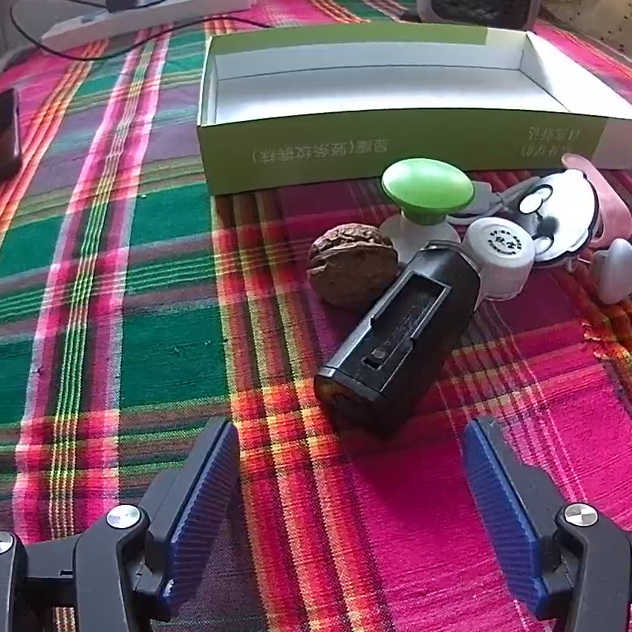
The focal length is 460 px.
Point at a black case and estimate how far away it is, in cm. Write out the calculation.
Location: (396, 339)
Endpoints: (369, 310), (441, 369)
Apparent size = √((441 − 369)² + (369 − 310)²) = 93 px
Physical size ≈ 2.7 cm
Depth = focal length × physical size / apparent size = 460 × 2.7 / 93 = 13.4 cm
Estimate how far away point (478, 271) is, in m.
0.14
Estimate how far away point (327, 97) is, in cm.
26.0
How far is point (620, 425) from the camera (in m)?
0.13
